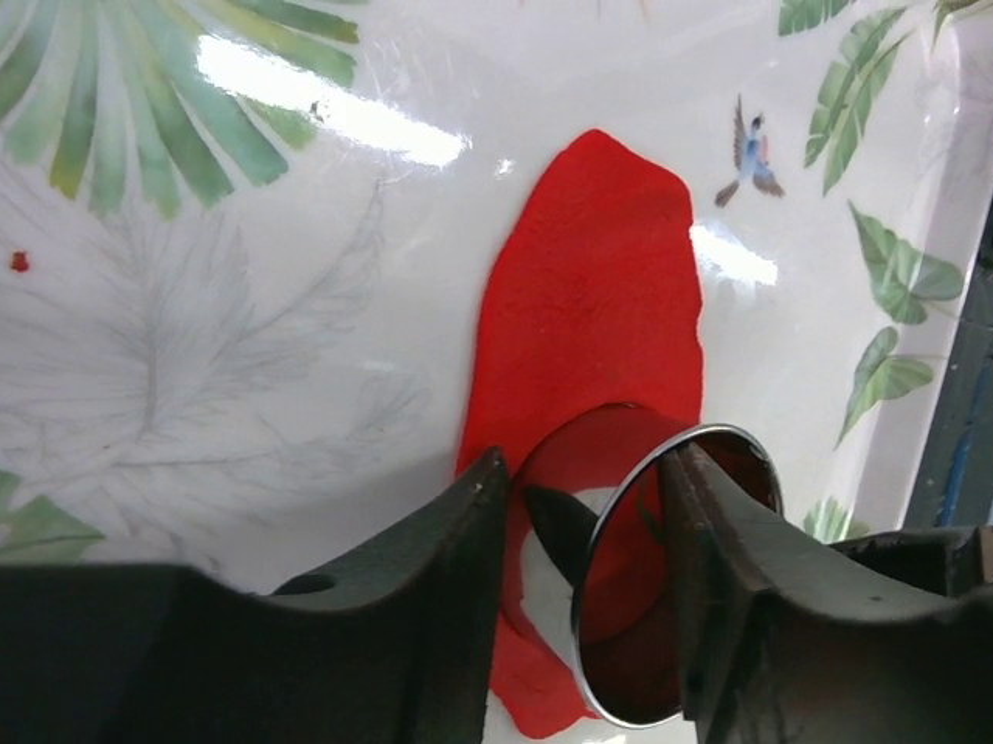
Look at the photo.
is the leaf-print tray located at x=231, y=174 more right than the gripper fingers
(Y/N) N
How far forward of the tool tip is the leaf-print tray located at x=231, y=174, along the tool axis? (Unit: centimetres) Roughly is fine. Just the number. 2
